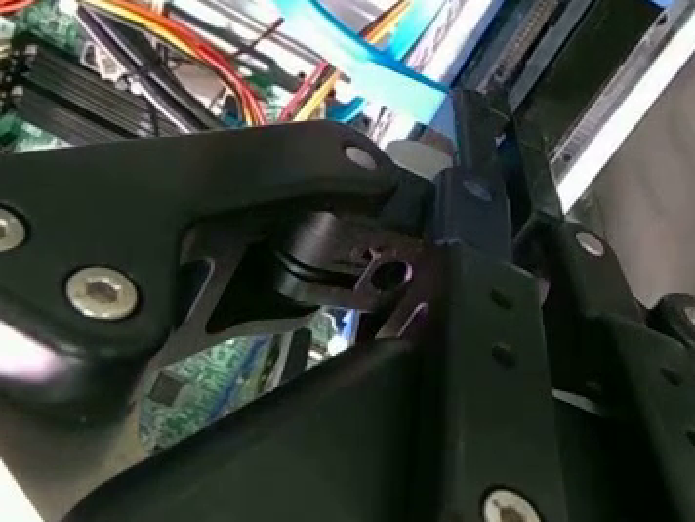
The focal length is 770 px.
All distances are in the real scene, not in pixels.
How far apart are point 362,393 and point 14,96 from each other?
29.9 centimetres

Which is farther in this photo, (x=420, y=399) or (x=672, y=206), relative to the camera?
(x=672, y=206)

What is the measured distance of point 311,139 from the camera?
110 millimetres

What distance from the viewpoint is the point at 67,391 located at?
7.2 cm

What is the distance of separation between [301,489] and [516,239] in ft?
0.218

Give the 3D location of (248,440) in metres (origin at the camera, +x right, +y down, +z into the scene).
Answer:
(-0.009, 0.016, 0.071)

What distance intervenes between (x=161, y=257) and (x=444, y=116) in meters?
0.081

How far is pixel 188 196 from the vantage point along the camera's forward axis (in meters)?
0.091

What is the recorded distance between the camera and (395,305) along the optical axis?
0.108 m

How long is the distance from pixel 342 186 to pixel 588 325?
0.038 metres

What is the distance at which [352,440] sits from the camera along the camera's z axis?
7.5cm

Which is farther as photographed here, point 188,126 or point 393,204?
point 188,126

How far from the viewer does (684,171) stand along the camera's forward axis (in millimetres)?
251

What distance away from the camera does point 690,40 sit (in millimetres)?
145

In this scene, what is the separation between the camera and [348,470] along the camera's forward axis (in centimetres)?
7.2

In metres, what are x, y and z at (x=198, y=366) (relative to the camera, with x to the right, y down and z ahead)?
(-0.076, 0.053, 0.413)

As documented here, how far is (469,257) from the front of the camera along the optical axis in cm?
9.6

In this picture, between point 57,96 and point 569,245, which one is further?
point 57,96

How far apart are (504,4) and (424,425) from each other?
10.6cm

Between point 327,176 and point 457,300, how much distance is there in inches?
1.07

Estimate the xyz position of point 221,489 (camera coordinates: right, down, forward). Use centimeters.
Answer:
(-1.0, 1.8, 6.6)

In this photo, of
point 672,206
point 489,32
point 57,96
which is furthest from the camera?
point 57,96

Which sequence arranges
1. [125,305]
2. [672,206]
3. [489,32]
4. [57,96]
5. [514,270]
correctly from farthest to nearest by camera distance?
[57,96] → [672,206] → [489,32] → [514,270] → [125,305]
